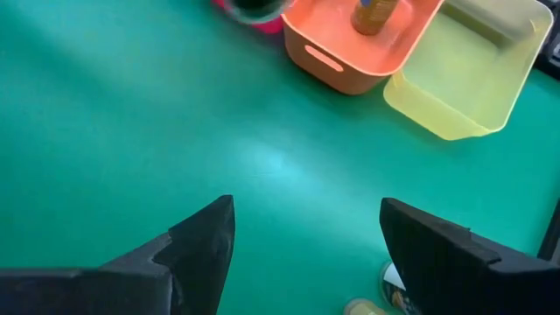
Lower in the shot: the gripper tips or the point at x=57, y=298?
the point at x=57, y=298
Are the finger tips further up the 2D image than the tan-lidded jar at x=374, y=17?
no
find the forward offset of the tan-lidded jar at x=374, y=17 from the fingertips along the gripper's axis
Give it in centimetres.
28.5 cm
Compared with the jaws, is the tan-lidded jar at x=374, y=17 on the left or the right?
right
